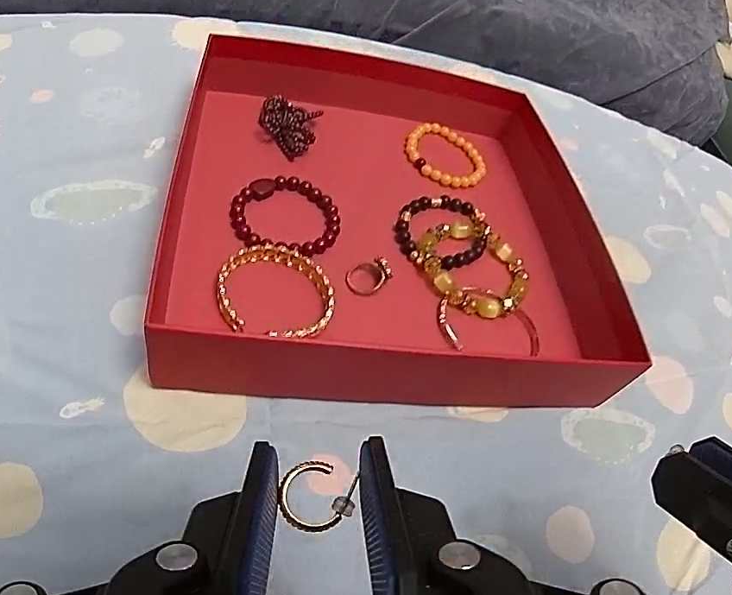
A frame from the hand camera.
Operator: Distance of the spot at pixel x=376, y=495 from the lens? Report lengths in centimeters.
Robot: 9.7
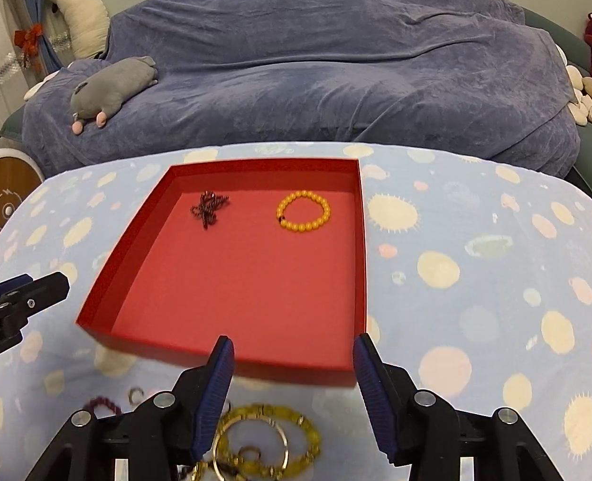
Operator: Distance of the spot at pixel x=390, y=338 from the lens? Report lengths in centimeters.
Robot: 22.9
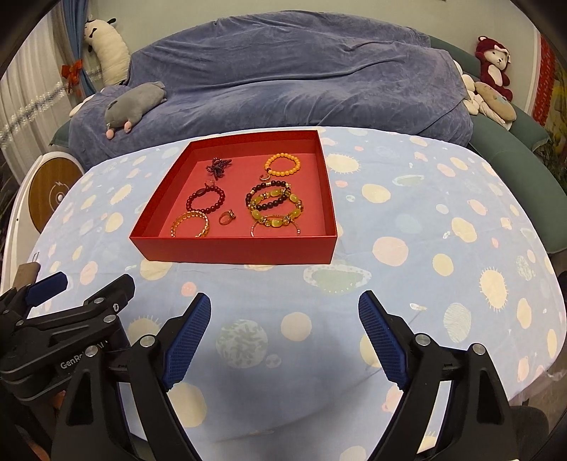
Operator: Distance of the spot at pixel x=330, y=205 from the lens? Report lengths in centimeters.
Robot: 23.8
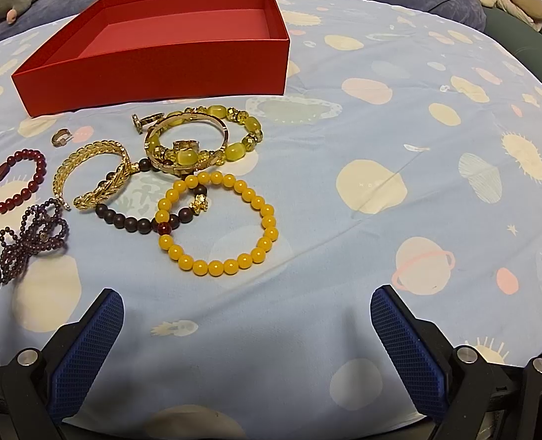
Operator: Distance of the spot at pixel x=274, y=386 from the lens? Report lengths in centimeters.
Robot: 12.0
